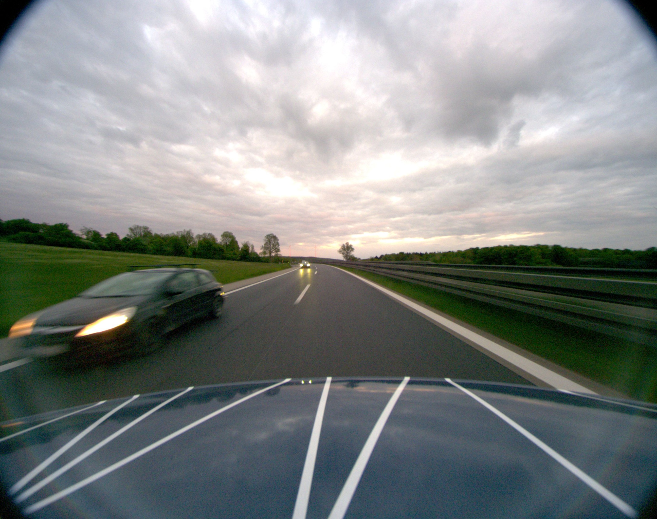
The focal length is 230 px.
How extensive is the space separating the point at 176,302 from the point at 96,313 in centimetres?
115

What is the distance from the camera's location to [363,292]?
11.2 meters

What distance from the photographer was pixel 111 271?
84.3 ft

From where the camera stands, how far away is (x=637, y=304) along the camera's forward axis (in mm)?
2875

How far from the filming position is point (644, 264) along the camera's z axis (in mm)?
13143

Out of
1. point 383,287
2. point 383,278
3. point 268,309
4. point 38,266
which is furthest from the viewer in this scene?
point 38,266

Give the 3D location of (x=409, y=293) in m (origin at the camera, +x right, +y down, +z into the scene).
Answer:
(3.44, 1.37, 9.98)

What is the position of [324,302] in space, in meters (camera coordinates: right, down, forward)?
(-0.21, 1.58, 9.13)

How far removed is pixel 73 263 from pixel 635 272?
52822mm

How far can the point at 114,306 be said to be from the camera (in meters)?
4.11

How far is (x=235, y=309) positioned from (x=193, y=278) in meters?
2.83

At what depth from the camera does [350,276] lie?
21861mm

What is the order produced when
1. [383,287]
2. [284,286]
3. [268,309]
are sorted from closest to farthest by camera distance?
[268,309] → [383,287] → [284,286]

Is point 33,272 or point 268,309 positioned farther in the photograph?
point 33,272

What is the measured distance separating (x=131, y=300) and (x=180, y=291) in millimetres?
1217

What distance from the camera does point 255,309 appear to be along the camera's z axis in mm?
8230

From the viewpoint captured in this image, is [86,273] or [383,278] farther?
[86,273]

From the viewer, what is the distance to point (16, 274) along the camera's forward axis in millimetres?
18718

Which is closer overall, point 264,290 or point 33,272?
point 264,290

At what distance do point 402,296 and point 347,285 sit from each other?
17.8 ft

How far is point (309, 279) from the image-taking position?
19526 mm

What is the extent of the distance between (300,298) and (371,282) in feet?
21.9

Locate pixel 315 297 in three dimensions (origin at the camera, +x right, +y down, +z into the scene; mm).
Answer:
(-616, 1572, 10250)
